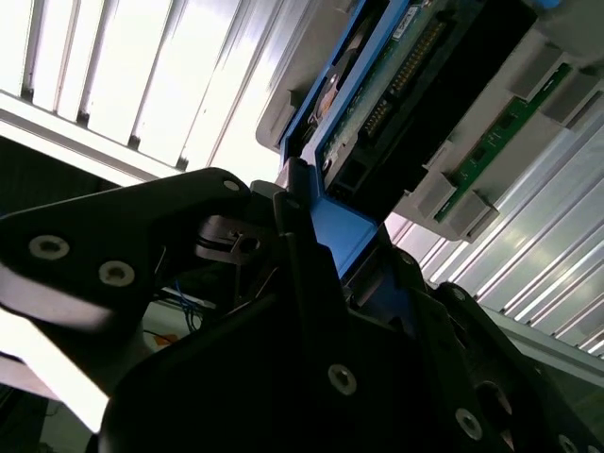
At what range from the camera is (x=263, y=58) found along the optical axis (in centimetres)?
26.2

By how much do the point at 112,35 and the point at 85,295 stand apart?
0.839ft

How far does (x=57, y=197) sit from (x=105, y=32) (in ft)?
3.945

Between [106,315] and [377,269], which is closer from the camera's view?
[106,315]

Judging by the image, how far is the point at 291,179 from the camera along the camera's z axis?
13.8 cm

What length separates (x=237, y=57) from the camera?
262mm

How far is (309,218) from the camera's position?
0.111 metres

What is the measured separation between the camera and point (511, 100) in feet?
0.884

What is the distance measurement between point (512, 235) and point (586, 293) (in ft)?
0.409

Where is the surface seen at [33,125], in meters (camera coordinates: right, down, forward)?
(-0.207, -0.077, 0.285)

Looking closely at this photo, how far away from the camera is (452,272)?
0.366 meters

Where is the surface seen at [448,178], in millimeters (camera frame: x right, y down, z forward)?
(119, -37, 300)

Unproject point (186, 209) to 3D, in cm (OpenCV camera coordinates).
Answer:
(-2.9, -0.4, 9.4)

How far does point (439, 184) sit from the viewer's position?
0.298 meters

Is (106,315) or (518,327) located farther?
(518,327)

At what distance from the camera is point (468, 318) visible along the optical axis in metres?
0.111

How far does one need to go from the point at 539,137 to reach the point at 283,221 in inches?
10.78

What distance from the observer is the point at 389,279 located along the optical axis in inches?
4.47

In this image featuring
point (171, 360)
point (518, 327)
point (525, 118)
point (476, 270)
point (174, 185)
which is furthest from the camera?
point (518, 327)

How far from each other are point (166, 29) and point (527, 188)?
0.311 meters

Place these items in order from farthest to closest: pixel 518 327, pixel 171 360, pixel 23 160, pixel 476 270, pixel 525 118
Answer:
pixel 23 160 > pixel 518 327 > pixel 476 270 > pixel 525 118 > pixel 171 360

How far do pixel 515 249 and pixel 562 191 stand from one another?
0.066 meters

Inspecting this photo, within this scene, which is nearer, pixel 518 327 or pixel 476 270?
pixel 476 270
